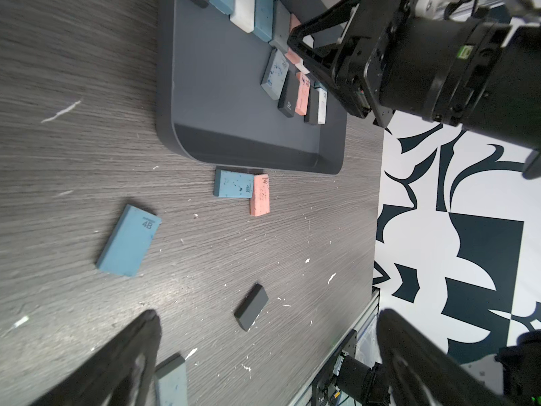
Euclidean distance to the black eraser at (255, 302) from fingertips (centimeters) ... 19
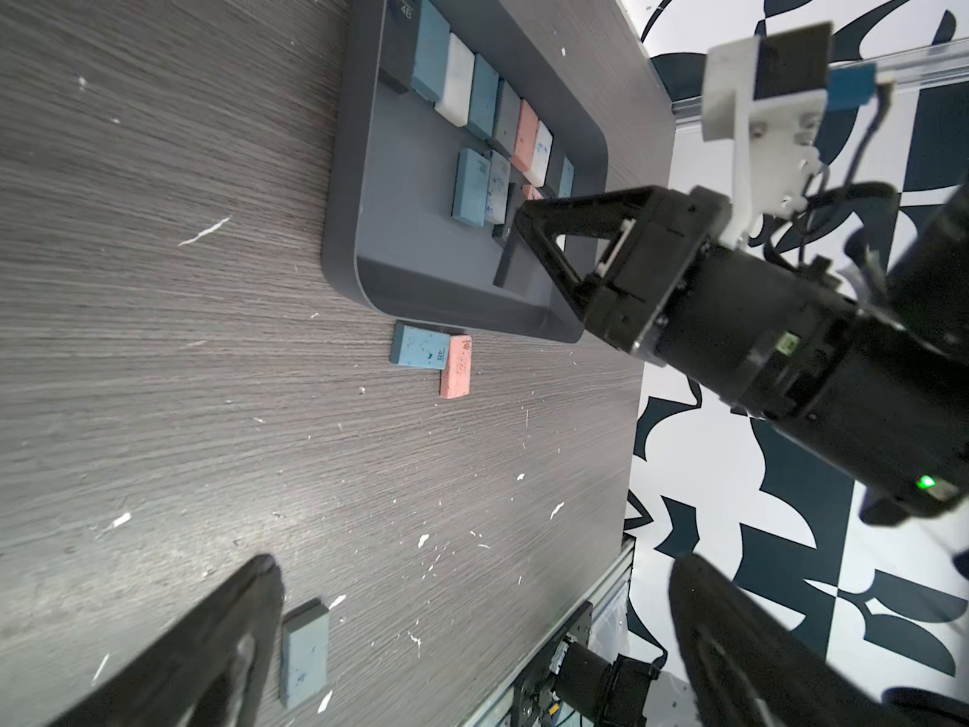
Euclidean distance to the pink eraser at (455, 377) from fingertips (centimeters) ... 21
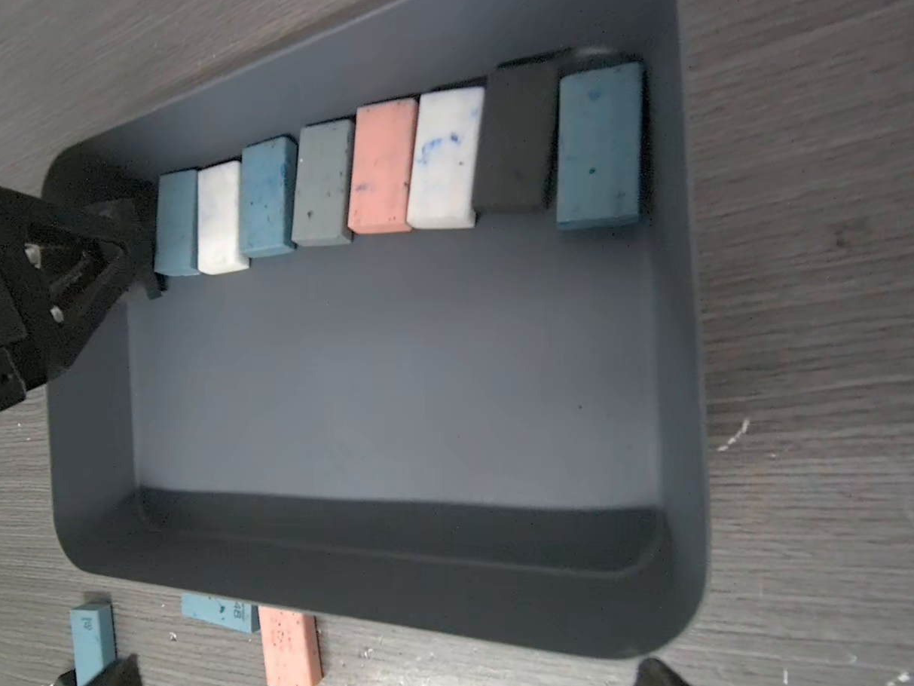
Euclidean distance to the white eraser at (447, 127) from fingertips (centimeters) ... 17
